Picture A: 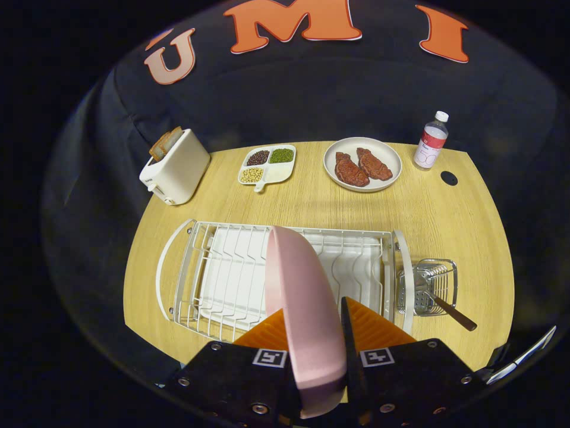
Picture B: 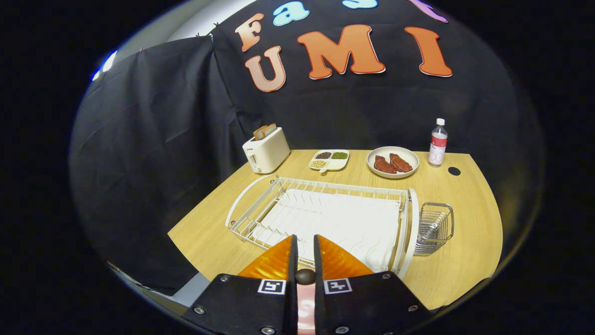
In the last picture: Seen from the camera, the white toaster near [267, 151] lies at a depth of 63.4 centimeters.
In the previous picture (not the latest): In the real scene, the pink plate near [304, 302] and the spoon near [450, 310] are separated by 22.2 centimeters, point to point.
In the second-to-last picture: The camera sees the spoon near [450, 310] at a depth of 14.7 centimeters.
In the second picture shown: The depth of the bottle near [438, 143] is 37.3 centimeters.
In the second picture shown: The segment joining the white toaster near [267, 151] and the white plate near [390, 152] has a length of 48.5 centimeters.
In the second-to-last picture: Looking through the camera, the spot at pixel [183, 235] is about 45.4 centimeters away.
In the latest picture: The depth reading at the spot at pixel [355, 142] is 74.3 centimeters.
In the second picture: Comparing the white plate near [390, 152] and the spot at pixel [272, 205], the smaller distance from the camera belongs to the spot at pixel [272, 205].
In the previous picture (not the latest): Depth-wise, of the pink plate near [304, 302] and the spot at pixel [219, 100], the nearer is the pink plate near [304, 302].
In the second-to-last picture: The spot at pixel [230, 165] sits 55.9 centimeters from the camera.
